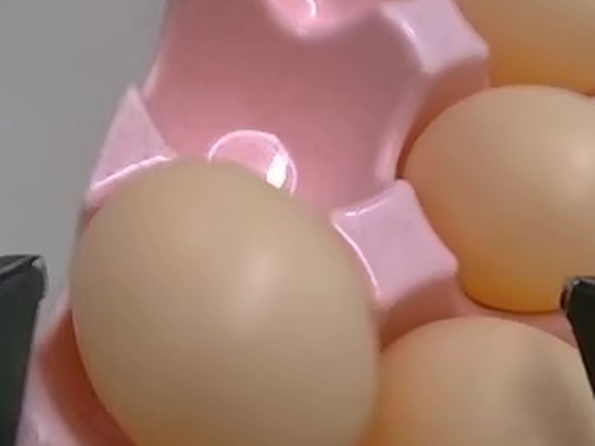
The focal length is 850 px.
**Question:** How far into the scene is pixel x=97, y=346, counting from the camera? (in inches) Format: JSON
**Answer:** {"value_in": 4.0}

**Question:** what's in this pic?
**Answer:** A close-up of light brown eggs in a glossy pink tray, with dark gripper tips at the left and right edges.

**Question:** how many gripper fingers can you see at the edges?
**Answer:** Two gripper fingers are visible, one on each side.

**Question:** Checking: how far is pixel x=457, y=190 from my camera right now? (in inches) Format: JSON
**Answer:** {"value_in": 5.4}

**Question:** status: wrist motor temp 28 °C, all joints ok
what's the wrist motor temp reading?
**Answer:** 28 °C

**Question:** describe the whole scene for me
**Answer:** Several light brown eggs sit in a shiny pink egg tray, and one of the tray's cups in view is empty. Dark gripper tips show at the left and right edges, with the nearest egg between them. A plain grey surface is visible at the upper left.

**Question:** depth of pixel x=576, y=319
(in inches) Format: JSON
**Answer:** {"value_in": 3.9}

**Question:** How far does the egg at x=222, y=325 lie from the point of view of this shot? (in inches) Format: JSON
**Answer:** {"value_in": 4.0}

